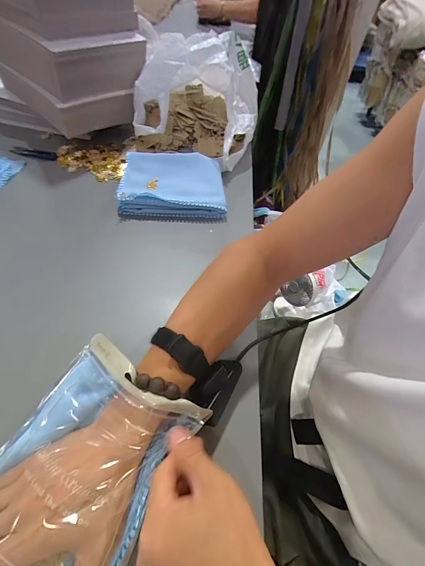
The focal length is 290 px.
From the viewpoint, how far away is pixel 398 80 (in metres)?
2.057

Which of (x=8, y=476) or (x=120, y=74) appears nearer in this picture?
(x=8, y=476)

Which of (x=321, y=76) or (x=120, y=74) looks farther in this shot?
(x=321, y=76)

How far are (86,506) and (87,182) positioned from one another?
0.508 m

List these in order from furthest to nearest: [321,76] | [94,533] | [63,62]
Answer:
[321,76], [63,62], [94,533]

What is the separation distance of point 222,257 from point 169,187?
0.939ft

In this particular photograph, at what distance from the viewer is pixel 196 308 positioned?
294 mm

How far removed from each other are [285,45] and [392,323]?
1.166 metres

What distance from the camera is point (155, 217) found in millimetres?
522

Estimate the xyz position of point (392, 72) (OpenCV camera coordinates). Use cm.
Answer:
(131.2, -153.4, 210.3)

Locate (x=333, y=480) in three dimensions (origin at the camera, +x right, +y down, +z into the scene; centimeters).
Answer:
(15.2, 24.8, 36.3)

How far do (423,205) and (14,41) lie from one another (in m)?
0.722

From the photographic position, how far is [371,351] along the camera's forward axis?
30.2cm

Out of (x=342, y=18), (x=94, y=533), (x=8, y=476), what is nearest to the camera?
(x=94, y=533)

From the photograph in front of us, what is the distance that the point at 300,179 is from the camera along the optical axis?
4.485ft

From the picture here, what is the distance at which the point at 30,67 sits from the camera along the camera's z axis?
532 mm

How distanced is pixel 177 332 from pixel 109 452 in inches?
4.61

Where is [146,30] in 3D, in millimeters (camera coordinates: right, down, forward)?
(-148, -563, 645)

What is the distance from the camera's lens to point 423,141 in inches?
8.48

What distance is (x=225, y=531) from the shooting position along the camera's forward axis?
0.200 metres

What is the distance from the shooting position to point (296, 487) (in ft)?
1.235

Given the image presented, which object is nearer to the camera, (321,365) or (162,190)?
(321,365)

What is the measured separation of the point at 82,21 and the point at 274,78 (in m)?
0.760
